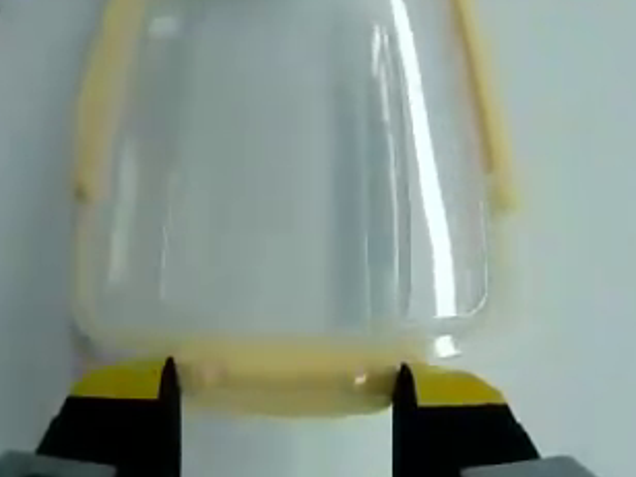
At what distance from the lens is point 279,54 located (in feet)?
0.744

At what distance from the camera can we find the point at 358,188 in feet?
0.705

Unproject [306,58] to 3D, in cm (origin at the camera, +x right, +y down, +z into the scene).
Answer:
(-0.6, -10.0, 22.8)

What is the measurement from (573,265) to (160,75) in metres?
0.259

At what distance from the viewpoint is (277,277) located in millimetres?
202

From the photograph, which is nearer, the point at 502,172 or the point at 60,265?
the point at 60,265

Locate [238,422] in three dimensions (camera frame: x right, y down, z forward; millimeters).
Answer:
(-35, 86, 186)

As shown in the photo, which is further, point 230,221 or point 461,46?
point 461,46

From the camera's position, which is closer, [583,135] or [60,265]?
[60,265]

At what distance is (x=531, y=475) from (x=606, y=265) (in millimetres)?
216

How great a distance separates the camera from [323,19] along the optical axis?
0.770ft

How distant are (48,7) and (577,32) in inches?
15.47

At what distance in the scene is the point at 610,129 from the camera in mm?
248

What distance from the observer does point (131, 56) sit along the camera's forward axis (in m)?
0.214

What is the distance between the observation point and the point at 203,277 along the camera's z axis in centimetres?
19.7

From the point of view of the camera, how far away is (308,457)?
0.187 m

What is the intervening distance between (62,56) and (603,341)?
0.371 metres

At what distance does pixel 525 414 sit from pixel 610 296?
0.089 metres

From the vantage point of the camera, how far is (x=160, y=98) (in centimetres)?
21.3

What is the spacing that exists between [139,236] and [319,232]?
8.7cm

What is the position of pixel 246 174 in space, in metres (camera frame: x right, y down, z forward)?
(-0.035, -0.032, 0.212)
